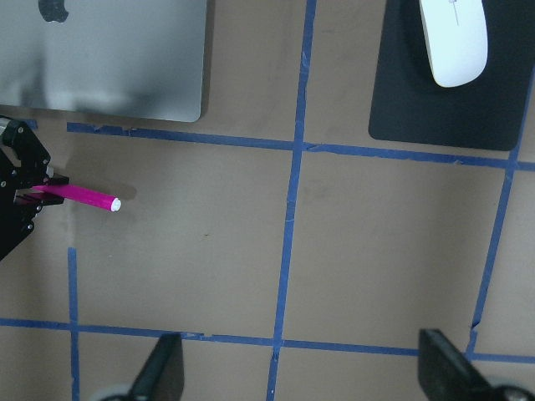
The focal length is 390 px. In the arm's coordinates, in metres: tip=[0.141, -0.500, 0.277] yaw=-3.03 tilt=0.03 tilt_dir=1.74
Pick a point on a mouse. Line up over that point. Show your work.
Mouse: pixel (453, 38)
Where the gripper would land: (279, 215)
Offset right in the image ~ 0.171 m
Offset up in the image ~ 0.179 m
Image right, in the arm's axes = (cos(yaw), sin(yaw)) = (cos(-3.03), sin(-3.03)) = (-0.994, -0.111)
Image up, in the arm's axes = (-sin(yaw), cos(yaw)) = (0.111, -0.994)
Move = offset right * image right + offset up * image up = 0.171 * (-0.994, -0.111) + 0.179 * (0.111, -0.994) = (-0.150, -0.197) m
New position = tip + move = (0.141, -0.500) + (-0.150, -0.197) = (-0.009, -0.697) m
Distance to move = sqrt((-0.150)**2 + (-0.197)**2) = 0.248 m
Lined up before moving (within 0.02 m)? 0.248 >= 0.02, so no
